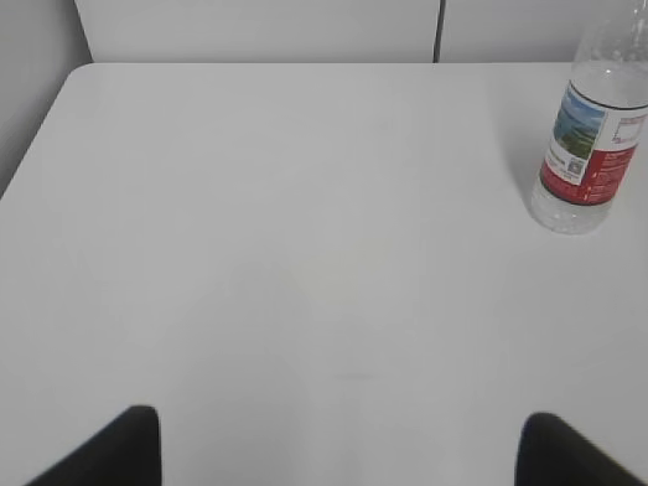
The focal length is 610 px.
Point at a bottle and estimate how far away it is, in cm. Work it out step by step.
Pixel: (601, 136)
Edges: (562, 100), (643, 127)
Size in pixels = √((643 - 562)² + (127 - 100)²) = 85 px
Real size ≈ 5.6 cm
Distance = focal length × real size / size in pixels = 610 × 5.6 / 85 = 40.2 cm
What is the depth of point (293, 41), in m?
0.673
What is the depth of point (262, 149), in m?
0.571
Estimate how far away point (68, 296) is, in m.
0.445
